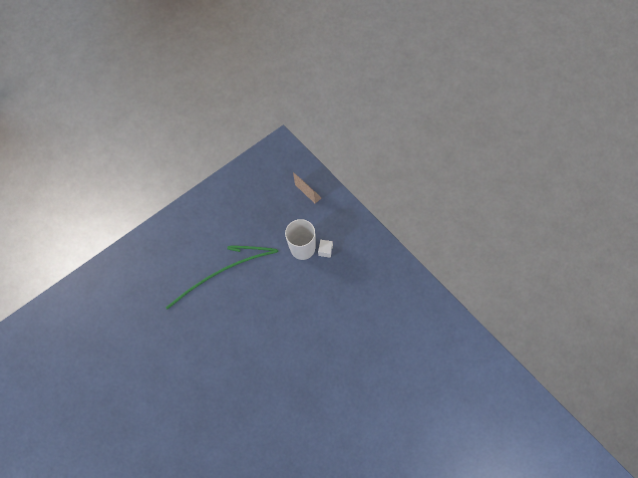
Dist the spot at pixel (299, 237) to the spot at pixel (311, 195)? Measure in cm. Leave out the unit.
10.0
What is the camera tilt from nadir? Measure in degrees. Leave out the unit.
24
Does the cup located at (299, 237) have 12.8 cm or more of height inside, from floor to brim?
no
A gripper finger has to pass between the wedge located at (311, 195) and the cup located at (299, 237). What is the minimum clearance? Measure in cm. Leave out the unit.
8.4
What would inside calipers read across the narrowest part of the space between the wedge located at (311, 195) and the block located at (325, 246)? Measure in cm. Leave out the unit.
10.2
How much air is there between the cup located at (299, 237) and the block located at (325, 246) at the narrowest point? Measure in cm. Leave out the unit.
0.8
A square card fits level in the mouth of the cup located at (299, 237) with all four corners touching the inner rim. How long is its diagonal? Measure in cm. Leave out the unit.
5.9
